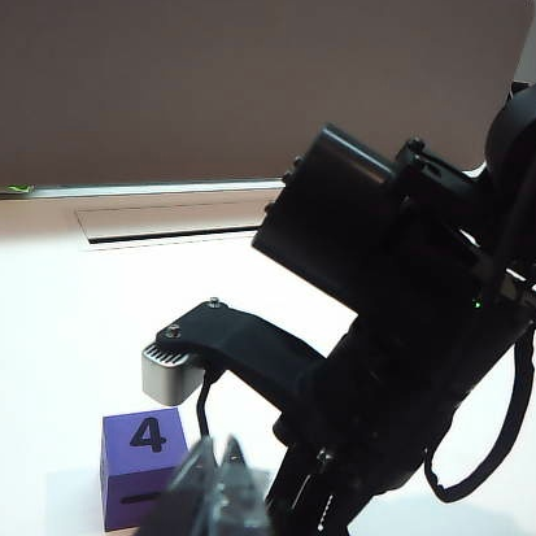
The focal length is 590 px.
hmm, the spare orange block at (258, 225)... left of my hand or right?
I'd need a view that shows the spare orange block, and this one doesn't.
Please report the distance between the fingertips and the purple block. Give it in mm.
310 mm.
